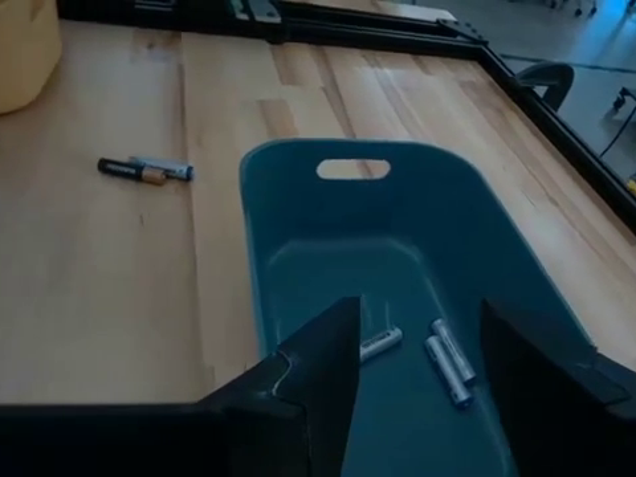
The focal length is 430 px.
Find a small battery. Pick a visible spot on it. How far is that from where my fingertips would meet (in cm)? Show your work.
Where the fingertips would meet: at (418, 314), depth ≈ 10.9 cm
Small battery: at (459, 392), depth ≈ 23.9 cm
Forward = object depth - fingertip depth = 23.9 - 10.9 = 13.0 cm
Right of the fingertips ≈ 3.5 cm
Down from the fingertips ≈ 6.6 cm
Total distance = √(forward² + right² + down²) = √(13.0² + 3.5² + 6.6²) = 15.0 cm
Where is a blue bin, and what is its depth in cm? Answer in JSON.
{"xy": [406, 240], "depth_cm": 31.0}
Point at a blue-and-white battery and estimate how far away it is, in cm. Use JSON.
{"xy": [386, 339], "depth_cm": 25.2}
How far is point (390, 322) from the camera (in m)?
0.27
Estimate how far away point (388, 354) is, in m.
0.25
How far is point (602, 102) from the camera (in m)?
2.88
